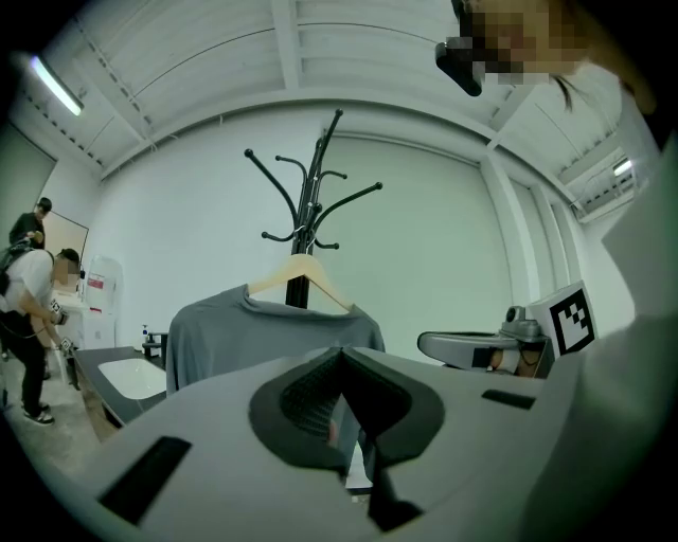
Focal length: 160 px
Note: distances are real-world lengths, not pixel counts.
**Question:** Determine the distance from pixel <228, 285> to pixel <421, 224>.
**Answer:** Around 1198 mm.

**Question:** How far does the camera sit from pixel <374, 299>?
**Answer:** It's 869 mm away.

**Question:** Estimate the camera's range to the shirt at <238, 333>. Write "N/A" for anything that's not in the picture.
**Answer:** Estimated at 234 mm.

